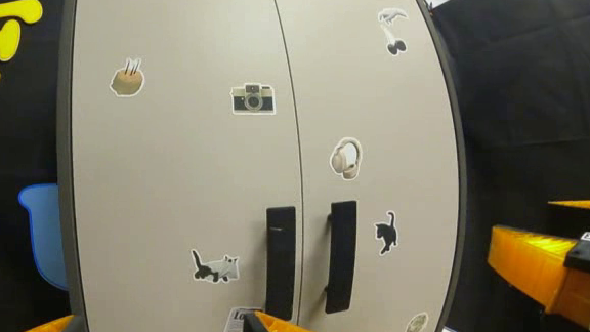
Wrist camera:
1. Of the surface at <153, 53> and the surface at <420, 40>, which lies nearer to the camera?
The surface at <153, 53>
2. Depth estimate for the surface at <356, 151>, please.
~395 millimeters
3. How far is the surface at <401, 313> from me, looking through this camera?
~415 millimeters
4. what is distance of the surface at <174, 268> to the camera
~328 millimeters
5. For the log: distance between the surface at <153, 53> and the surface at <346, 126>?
~243 millimeters
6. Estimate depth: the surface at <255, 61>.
~367 millimeters
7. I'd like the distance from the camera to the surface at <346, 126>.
~393 millimeters
